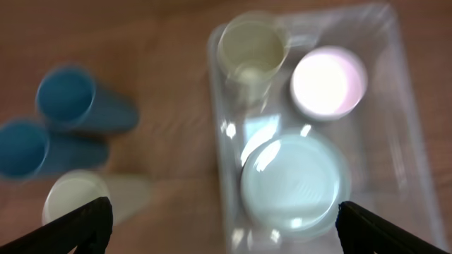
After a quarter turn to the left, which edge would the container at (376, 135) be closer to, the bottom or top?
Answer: top
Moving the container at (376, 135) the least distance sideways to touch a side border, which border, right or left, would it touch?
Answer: right
